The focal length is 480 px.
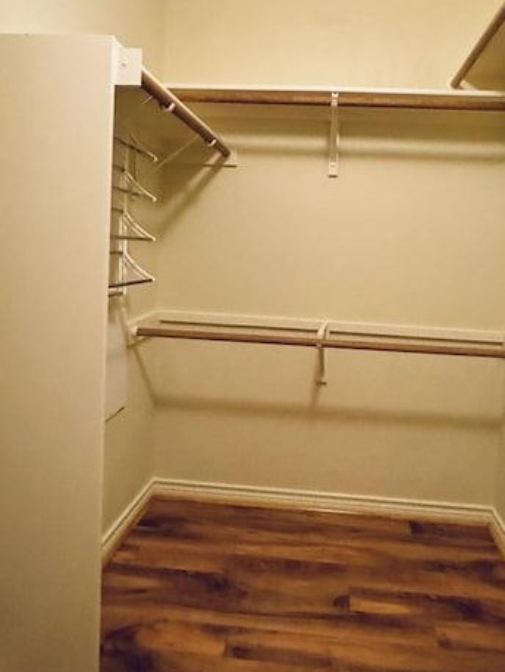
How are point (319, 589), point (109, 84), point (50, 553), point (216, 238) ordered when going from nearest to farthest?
1. point (109, 84)
2. point (50, 553)
3. point (319, 589)
4. point (216, 238)

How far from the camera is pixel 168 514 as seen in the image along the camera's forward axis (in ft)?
8.30

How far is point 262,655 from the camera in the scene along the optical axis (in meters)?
1.69

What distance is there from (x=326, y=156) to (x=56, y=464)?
5.72 feet

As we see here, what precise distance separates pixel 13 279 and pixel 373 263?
5.21 ft

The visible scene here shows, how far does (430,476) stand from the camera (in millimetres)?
2440

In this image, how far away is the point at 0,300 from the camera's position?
139 centimetres

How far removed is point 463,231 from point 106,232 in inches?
67.1

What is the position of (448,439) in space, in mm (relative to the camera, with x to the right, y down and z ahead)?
(1010, 511, 2398)

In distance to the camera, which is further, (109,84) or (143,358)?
(143,358)

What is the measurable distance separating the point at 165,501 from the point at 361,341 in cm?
134

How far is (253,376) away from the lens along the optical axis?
2.54 meters

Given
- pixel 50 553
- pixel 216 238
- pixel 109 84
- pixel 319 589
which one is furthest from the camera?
pixel 216 238

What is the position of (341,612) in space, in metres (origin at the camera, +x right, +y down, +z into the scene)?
(0.35, 1.01, 1.87)

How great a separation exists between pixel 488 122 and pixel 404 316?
3.35 ft

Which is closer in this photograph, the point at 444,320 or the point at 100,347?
the point at 100,347

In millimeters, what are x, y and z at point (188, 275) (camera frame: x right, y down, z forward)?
(-317, -337, 2514)

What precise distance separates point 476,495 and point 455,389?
0.55 metres

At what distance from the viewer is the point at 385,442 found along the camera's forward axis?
246 centimetres

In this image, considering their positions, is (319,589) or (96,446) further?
(319,589)

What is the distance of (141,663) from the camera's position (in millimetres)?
1682

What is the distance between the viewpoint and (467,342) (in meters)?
2.29

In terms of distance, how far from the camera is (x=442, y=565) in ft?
6.92
